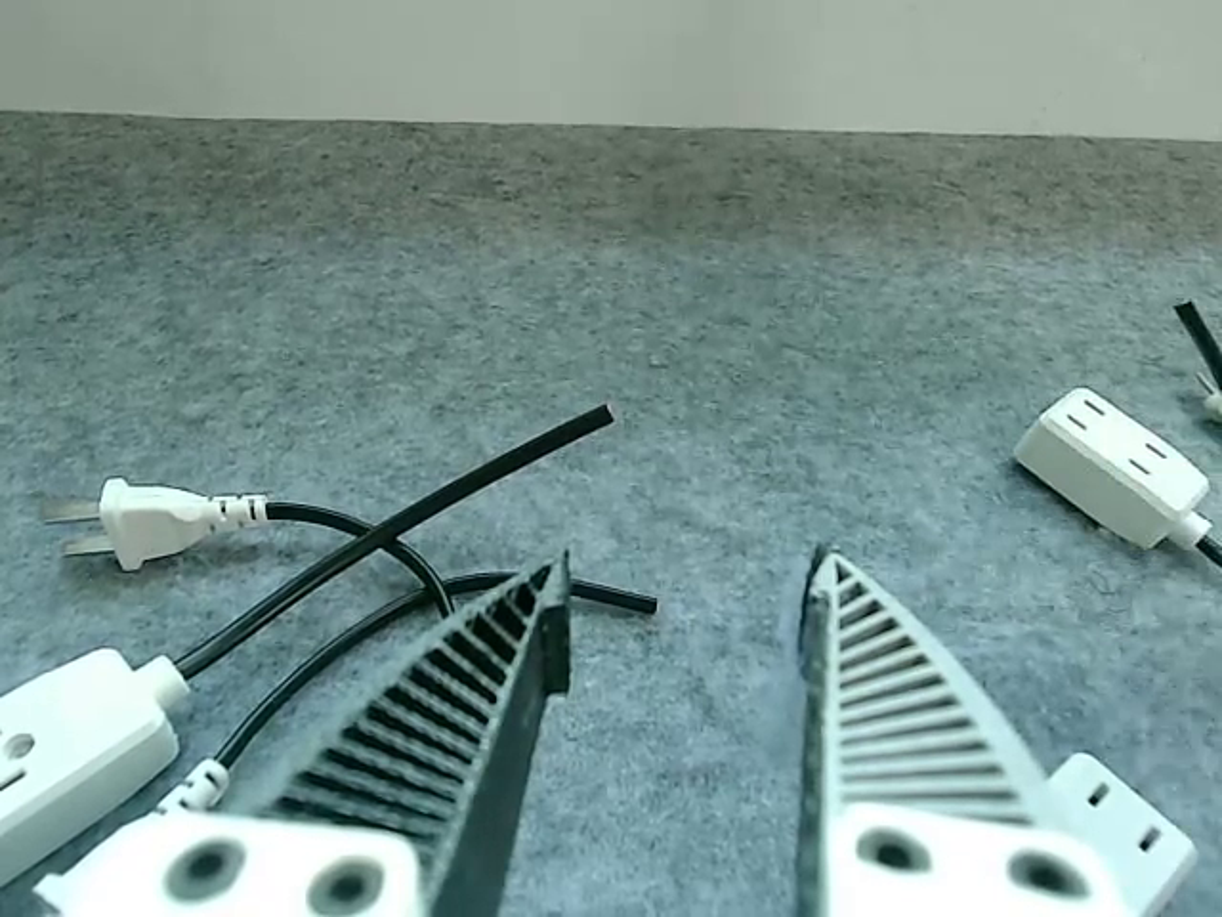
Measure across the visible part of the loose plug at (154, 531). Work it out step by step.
Actual size ≈ 2.0 cm
Endpoints: (151, 559), (159, 485)
Size in the image = sqrt((159 - 151)^2 + (559 - 485)^2) = 74 px
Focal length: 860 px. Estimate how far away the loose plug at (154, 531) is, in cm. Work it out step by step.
Distance from the camera = focal length * actual size / size in the image = 860 * 2.0 / 74 = 23.2 cm
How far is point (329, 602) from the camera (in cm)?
23.1
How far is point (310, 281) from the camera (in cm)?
33.3
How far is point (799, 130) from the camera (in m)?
0.46
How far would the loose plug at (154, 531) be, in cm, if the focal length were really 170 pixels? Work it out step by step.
Distance from the camera = focal length * actual size / size in the image = 170 * 2.0 / 74 = 4.6 cm
